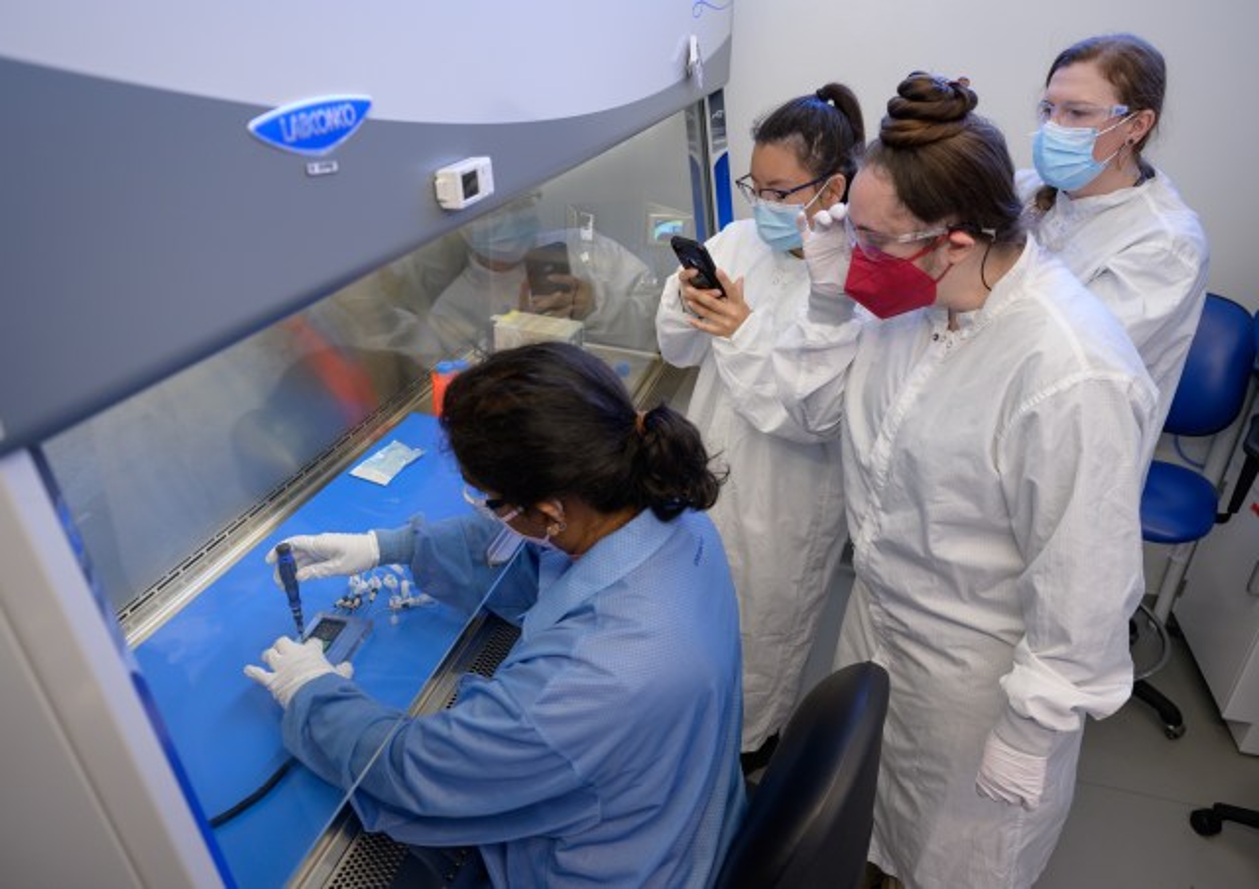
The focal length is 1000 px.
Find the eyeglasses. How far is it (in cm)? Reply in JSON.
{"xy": [886, 240], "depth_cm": 127.8}
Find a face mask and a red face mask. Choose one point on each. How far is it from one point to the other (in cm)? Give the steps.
Face mask: pixel (1069, 154), depth ≈ 172.1 cm
Red face mask: pixel (892, 284), depth ≈ 131.0 cm
Offset across the image ≈ 50.4 cm
Depth offset = 172.1 − 131.0 = 41.1 cm
Total distance = √(offset across the image² + depth offset²) = √(50.4² + 41.1²) = 65.0 cm
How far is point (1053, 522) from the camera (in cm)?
120.5
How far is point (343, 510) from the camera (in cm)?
161.6
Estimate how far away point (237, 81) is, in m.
0.789
